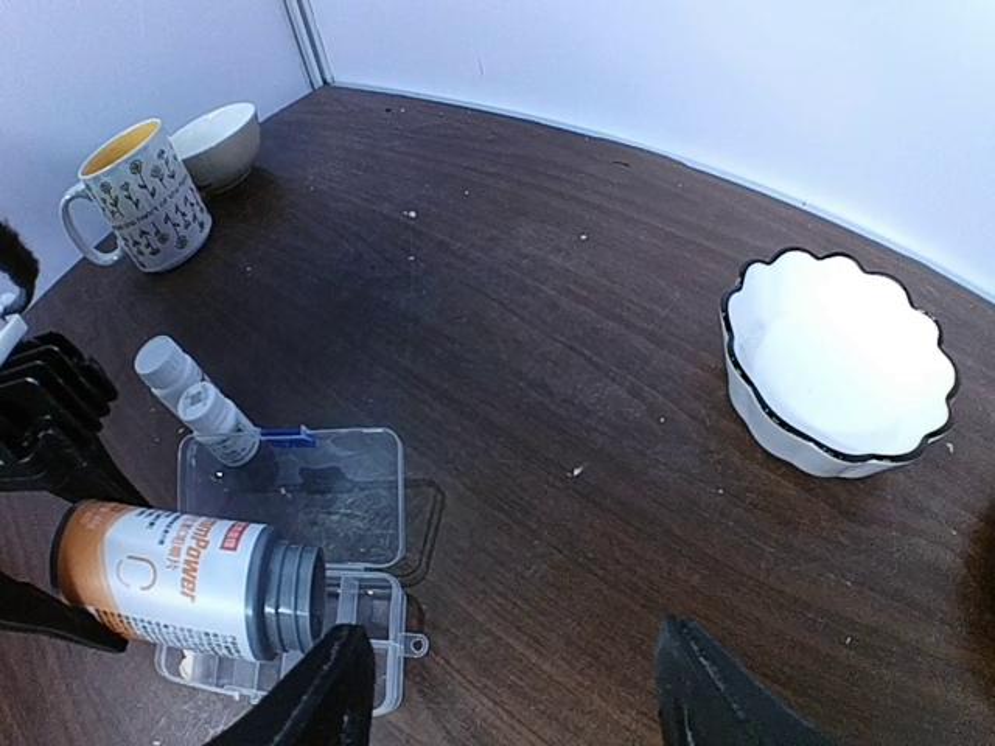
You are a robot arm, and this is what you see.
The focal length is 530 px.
[request] Estimate the distance between the fingertips and the white scalloped bowl at (841, 372).
[reply] The distance from the fingertips to the white scalloped bowl at (841, 372) is 26.1 centimetres.
[request] How much should the claw move across and up or down to aim at the mug?
[reply] Aiming the tool tip at the mug without moving forward requires 30.2 centimetres to the left and 9.4 centimetres up.
[request] How far in front of the end effector tip, along its axis, is the mug?
[reply] The along-axis distance from the fingertips to the mug works out to 30.6 centimetres.
